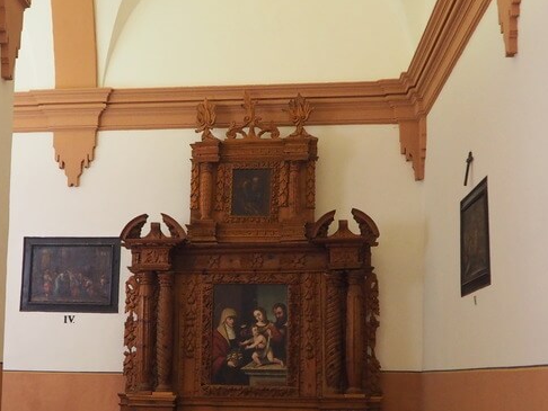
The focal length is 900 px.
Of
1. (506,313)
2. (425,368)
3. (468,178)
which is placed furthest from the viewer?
(425,368)

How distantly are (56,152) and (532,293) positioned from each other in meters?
5.24

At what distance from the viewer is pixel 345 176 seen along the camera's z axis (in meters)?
8.57

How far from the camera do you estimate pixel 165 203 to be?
851 centimetres

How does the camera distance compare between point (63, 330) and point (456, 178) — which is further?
point (63, 330)

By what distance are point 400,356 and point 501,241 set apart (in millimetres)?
3024

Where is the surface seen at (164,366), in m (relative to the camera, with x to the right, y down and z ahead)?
(-0.96, 1.41, 7.76)

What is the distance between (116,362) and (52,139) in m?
2.26

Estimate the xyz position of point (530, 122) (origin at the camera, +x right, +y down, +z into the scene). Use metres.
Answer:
(1.32, -0.43, 4.83)

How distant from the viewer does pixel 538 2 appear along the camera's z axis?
15.8 ft

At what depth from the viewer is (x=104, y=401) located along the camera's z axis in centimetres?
808

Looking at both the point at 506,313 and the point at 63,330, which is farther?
the point at 63,330

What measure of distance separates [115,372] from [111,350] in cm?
20

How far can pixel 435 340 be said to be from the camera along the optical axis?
24.5ft

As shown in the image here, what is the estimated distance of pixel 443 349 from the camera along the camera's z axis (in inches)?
279

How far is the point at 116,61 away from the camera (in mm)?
8838

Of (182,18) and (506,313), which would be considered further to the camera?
(182,18)

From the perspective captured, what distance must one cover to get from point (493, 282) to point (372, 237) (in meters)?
2.39

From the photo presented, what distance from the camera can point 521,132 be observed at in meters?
5.00

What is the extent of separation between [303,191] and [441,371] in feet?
6.99

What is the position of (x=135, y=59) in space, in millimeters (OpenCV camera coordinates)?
(-1369, -1448, 8856)

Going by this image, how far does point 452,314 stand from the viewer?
6.83 meters

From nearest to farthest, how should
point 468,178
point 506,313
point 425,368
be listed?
point 506,313
point 468,178
point 425,368
